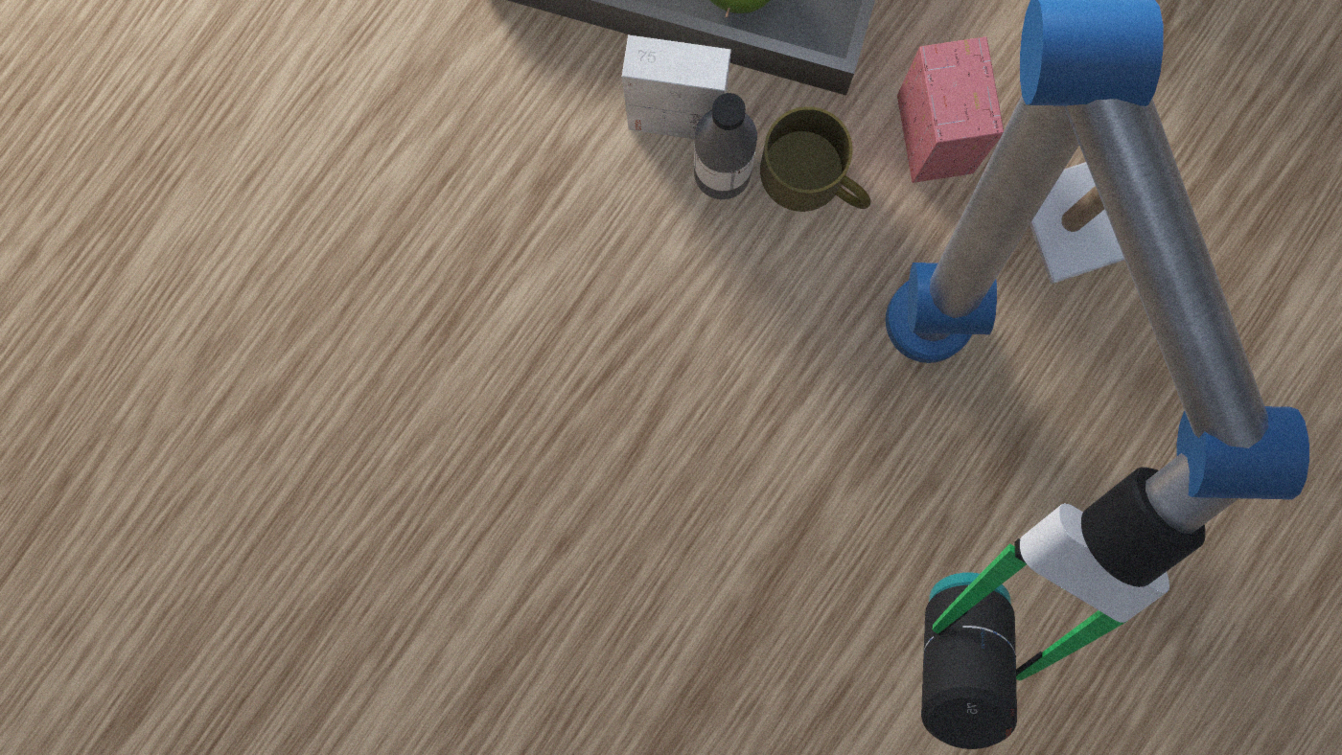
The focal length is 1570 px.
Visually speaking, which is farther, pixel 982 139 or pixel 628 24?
pixel 628 24

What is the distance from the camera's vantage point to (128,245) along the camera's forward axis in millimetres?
1633

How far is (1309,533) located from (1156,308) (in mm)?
657

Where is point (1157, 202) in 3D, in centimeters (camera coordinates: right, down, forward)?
(31.2, -11.2, 100.5)

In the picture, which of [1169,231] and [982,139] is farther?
[982,139]

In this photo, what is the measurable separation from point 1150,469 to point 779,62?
24.48 inches

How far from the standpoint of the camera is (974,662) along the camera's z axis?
4.152 ft

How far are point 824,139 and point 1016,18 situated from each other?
0.24m

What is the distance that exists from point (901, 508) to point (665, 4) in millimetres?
583

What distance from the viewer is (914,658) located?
1.58 meters

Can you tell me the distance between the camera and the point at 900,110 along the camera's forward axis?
1636mm

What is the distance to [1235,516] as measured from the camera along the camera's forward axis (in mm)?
1593

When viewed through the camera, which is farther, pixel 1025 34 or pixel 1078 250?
pixel 1078 250

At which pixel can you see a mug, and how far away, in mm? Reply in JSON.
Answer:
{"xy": [809, 161], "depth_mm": 1633}

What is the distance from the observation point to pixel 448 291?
162.5cm

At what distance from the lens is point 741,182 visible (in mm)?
1583

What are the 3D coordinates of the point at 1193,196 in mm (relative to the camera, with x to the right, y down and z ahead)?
(545, -188, 1630)

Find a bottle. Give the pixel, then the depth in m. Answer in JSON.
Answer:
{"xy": [725, 148], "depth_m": 1.469}

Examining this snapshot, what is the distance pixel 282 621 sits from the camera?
5.210 ft
